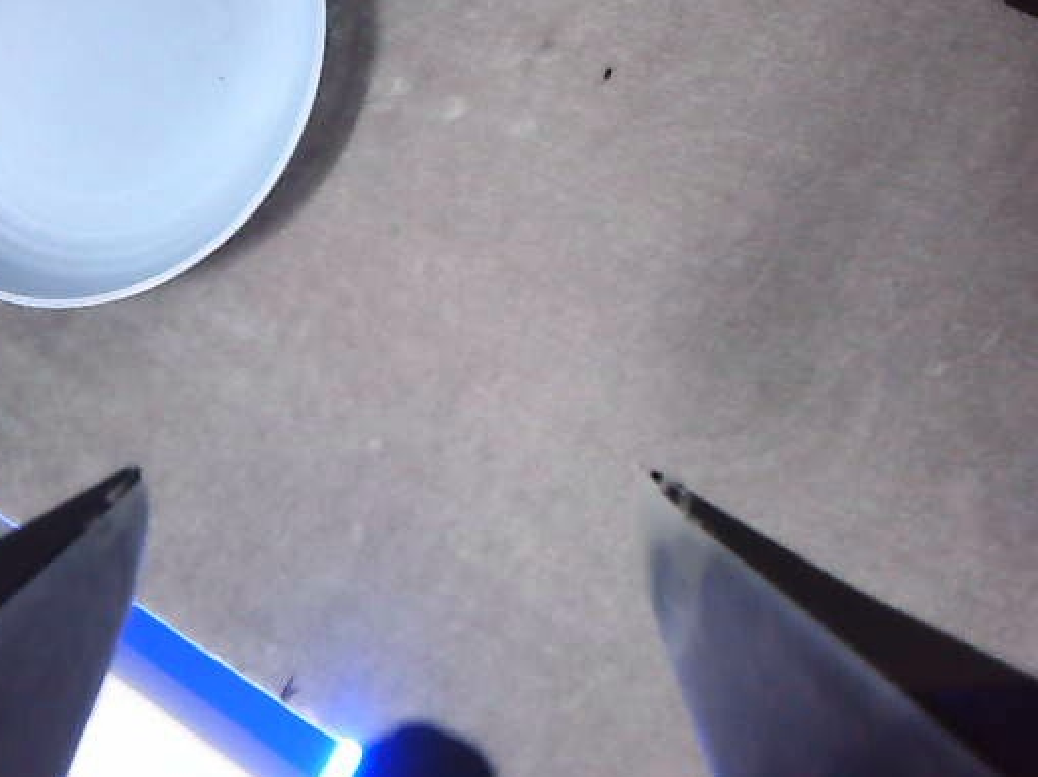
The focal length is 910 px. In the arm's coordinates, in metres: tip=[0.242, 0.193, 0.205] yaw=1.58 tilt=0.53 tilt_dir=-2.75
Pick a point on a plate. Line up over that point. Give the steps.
Plate: pixel (81, 25)
Going straight down, the gripper lands at: (517, 453)
Gap right in the image ≈ -0.171 m
Gap up in the image ≈ 0.166 m
Image right, in the arm's axes = (cos(yaw), sin(yaw)) = (cos(1.58), sin(1.58)) = (-0.009, 1.000)
Image up, in the arm's axes = (-sin(yaw), cos(yaw)) = (-1.000, -0.009)
Move = gap right × image right + gap up × image up = -0.171 × (-0.009, 1.000) + 0.166 × (-1.000, -0.009) = (-0.164, -0.172) m
Target = tip + move = (0.242, 0.193) + (-0.164, -0.172) = (0.078, 0.021) m
Distance to move = √((-0.164)² + (-0.172)²) = 0.238 m
Lined up to begin with (within 0.02 m)? 0.238 ≥ 0.02, so no
